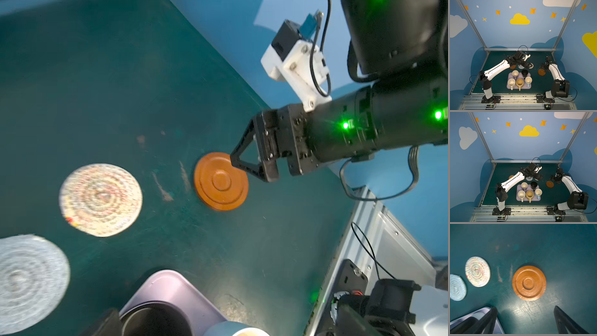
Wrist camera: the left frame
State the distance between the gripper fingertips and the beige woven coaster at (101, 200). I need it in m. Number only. 0.291
